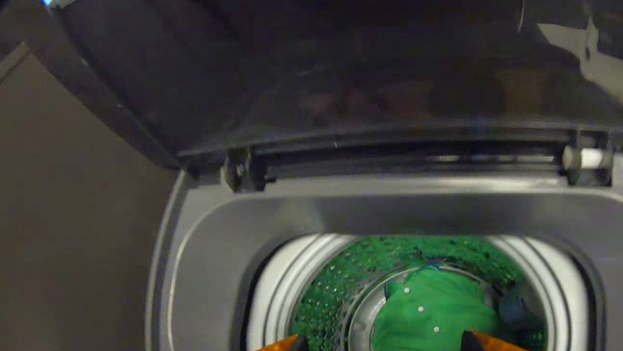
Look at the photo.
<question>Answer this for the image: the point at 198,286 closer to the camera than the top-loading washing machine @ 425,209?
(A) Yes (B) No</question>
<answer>B</answer>
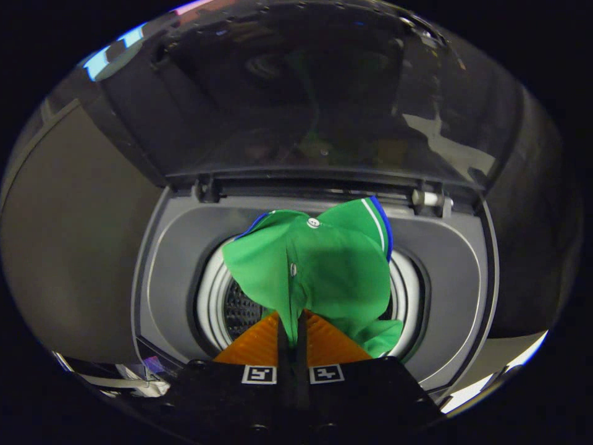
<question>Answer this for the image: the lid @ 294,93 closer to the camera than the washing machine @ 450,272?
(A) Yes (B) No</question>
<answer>A</answer>
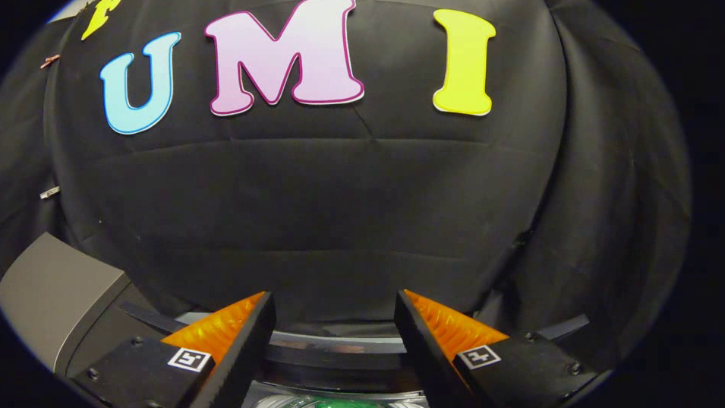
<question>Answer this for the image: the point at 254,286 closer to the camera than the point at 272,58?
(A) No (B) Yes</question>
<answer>A</answer>
